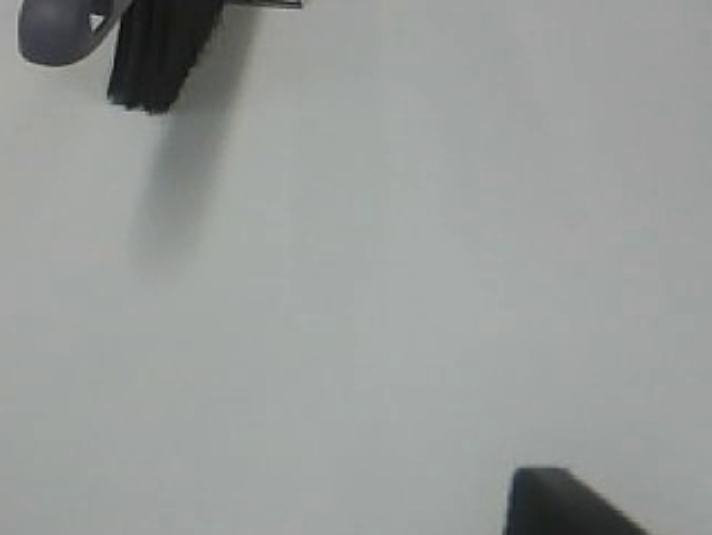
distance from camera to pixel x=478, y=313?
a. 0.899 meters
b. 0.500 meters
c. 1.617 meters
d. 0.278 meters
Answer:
b
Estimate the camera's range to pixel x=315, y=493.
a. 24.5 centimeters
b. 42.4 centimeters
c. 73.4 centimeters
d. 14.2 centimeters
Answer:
b
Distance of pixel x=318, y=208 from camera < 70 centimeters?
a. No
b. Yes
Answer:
b
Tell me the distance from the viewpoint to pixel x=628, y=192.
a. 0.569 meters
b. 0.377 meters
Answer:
a
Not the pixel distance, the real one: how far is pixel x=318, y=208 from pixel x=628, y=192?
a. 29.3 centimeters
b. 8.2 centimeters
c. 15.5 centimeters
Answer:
c
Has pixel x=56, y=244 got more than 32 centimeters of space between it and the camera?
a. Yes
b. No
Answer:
a
